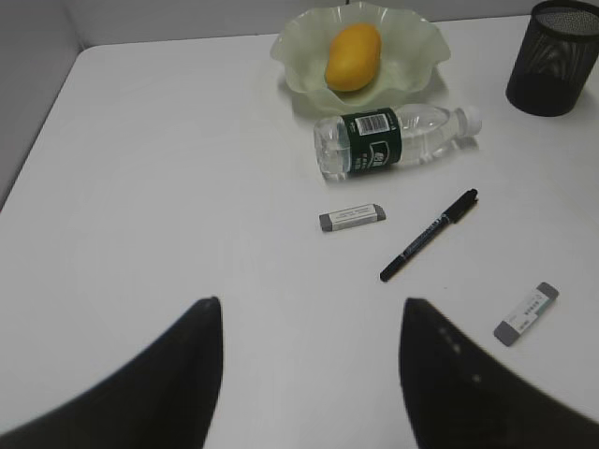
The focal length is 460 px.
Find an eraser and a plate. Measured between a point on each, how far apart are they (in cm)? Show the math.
Eraser: at (351, 217), depth: about 44.1 cm
Plate: at (300, 62), depth: about 60.5 cm
Offset across the image: about 20.6 cm
Depth offset = 60.5 - 44.1 = 16.4 cm
Total distance = sqrt(offset across the image^2 + depth offset^2) = sqrt(20.6^2 + 16.4^2) = 26.3 cm
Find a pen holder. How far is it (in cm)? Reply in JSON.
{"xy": [554, 58], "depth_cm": 49.1}
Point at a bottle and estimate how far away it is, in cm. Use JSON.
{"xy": [393, 140], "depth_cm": 45.8}
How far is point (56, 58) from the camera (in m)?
0.611
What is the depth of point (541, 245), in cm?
42.1
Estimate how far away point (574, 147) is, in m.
0.502
